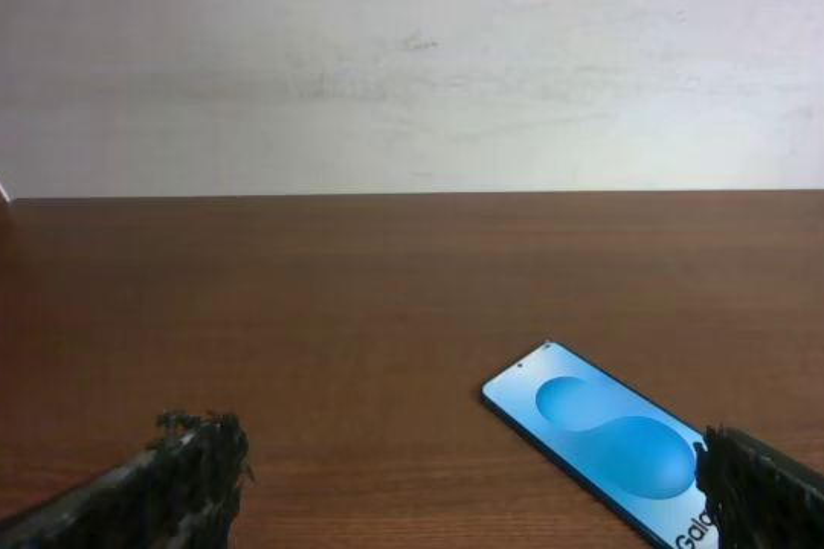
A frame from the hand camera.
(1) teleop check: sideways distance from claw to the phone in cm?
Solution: Maybe 7.5 cm right.
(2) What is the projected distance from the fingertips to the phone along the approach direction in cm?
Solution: I'd say 15.2 cm.
